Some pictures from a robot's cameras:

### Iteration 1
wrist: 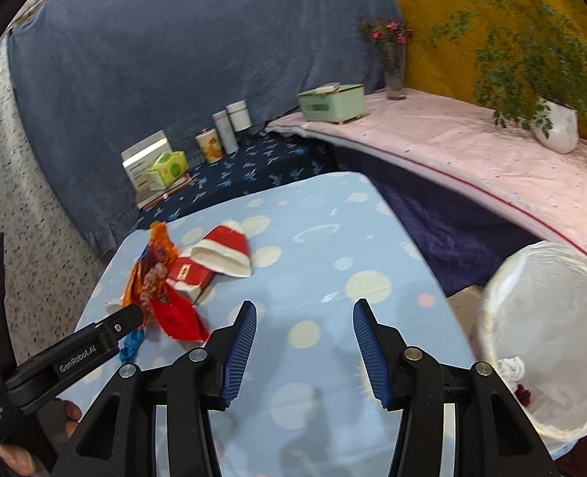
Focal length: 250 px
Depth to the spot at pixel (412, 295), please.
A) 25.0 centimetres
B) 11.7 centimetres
A
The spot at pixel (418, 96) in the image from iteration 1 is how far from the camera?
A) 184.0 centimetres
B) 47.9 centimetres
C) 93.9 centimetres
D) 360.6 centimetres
C

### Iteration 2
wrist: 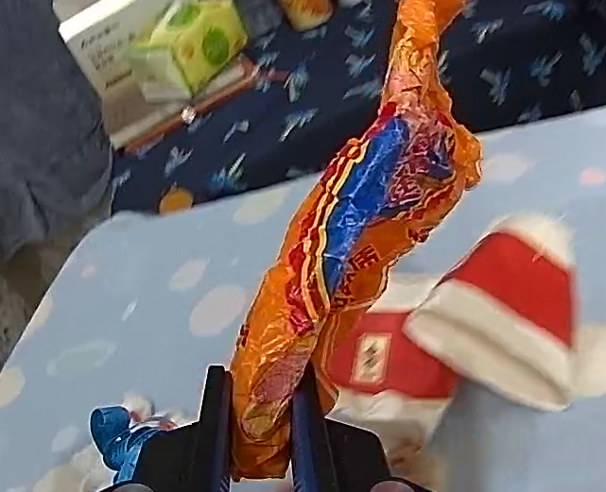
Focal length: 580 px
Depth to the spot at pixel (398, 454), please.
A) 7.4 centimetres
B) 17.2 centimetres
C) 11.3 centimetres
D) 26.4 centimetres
D
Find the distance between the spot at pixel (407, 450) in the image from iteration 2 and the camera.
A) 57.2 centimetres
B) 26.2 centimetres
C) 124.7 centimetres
B

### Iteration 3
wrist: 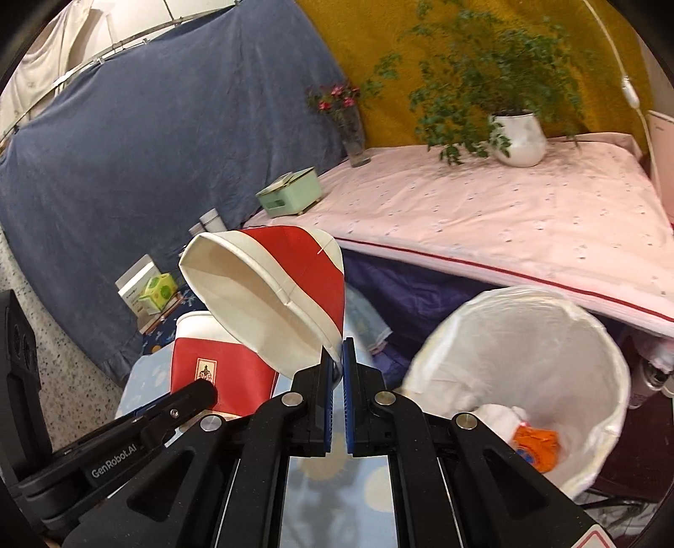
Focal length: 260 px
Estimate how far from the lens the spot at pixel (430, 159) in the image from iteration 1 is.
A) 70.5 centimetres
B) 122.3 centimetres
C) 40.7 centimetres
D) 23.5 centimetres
C
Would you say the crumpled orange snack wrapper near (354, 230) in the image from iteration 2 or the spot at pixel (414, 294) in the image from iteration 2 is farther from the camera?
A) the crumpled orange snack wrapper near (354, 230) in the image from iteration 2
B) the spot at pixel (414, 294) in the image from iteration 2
B
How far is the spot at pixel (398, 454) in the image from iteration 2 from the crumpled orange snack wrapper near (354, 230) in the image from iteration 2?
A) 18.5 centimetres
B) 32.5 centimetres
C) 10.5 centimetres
A
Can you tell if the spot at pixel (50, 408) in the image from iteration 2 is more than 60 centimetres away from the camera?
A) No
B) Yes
A
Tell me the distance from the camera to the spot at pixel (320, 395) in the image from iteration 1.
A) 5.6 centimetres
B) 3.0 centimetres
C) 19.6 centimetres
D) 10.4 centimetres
C
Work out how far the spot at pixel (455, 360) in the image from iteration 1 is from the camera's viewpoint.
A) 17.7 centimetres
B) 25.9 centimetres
A
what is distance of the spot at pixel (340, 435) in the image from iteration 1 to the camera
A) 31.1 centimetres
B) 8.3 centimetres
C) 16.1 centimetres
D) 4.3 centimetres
C
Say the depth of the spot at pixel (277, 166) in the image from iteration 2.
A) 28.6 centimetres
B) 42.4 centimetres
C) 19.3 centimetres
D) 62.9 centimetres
D
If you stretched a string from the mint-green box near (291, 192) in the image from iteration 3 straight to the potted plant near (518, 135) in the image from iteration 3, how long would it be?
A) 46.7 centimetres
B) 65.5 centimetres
B
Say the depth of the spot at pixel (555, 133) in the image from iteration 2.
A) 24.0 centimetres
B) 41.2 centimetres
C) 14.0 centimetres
B
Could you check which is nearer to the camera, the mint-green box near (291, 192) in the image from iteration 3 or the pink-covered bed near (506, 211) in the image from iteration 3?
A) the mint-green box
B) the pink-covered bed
B
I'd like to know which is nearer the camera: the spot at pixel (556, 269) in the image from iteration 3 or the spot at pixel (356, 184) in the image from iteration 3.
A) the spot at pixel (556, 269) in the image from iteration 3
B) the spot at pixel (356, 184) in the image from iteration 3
A
